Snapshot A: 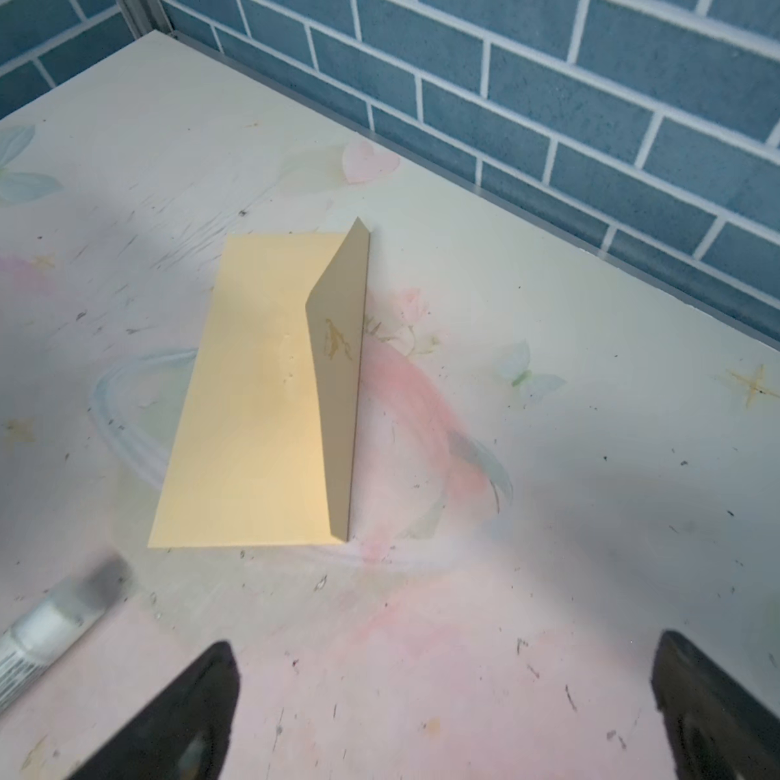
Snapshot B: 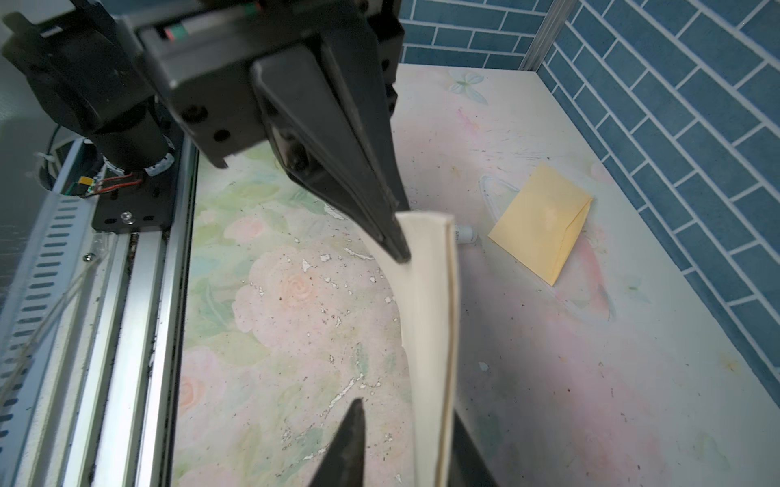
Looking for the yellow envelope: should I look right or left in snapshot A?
Left
